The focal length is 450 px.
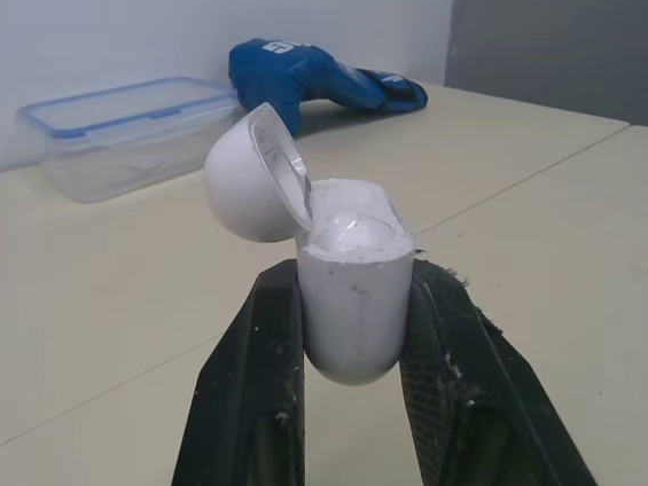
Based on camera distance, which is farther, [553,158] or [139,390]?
[553,158]

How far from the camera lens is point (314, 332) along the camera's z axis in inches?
3.13

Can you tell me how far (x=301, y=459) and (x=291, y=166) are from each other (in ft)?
0.159

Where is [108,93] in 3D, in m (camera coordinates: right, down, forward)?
(-0.250, -0.173, 0.509)

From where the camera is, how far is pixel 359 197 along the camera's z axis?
84mm

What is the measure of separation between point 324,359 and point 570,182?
0.439m

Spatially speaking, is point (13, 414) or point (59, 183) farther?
point (59, 183)

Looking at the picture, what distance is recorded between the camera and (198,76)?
0.591 metres

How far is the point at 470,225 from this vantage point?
371 mm

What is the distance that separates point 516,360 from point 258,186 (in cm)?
4.6

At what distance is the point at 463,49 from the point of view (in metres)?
0.872

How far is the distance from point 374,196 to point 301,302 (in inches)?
0.96

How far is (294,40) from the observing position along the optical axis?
2.168 feet

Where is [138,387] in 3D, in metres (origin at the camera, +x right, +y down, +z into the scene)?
(-0.098, 0.076, 0.234)

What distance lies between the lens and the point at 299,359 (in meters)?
0.066

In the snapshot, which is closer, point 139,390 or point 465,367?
point 465,367

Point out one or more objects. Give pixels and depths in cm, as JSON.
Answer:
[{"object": "lid", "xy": [247, 178], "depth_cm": 7.0}, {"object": "earbud case", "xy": [354, 294], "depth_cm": 7.3}]

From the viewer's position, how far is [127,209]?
1.380ft
